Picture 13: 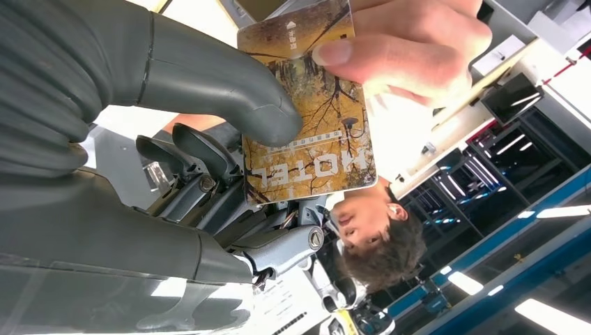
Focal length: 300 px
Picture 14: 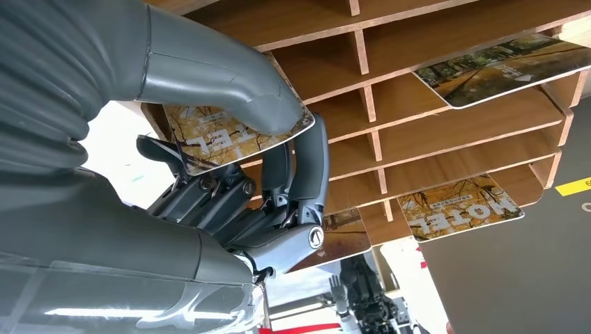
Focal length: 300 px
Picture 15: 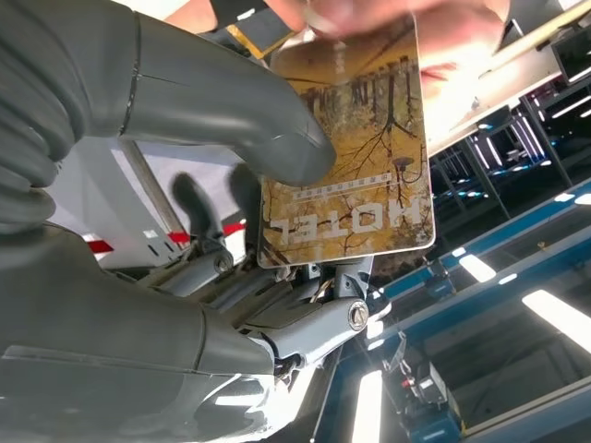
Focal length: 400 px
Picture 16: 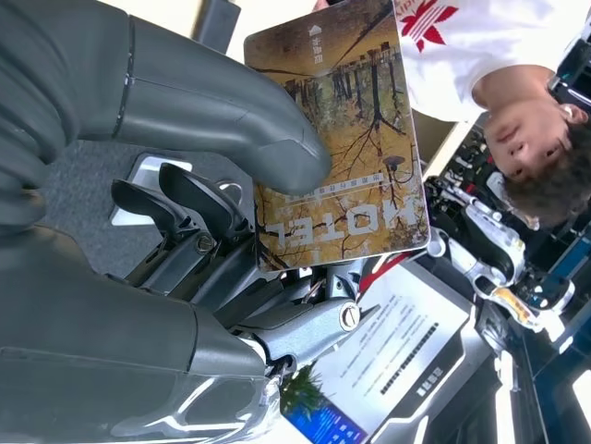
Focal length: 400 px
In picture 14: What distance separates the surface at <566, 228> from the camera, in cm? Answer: about 26 cm
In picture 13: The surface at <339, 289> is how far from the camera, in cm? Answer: about 165 cm
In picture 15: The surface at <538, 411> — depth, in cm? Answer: about 177 cm
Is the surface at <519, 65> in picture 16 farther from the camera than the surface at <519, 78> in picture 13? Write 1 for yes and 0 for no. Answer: 0
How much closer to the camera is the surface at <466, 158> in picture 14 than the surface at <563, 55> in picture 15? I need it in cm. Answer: 212 cm
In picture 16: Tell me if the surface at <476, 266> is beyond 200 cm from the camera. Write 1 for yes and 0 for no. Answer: 0
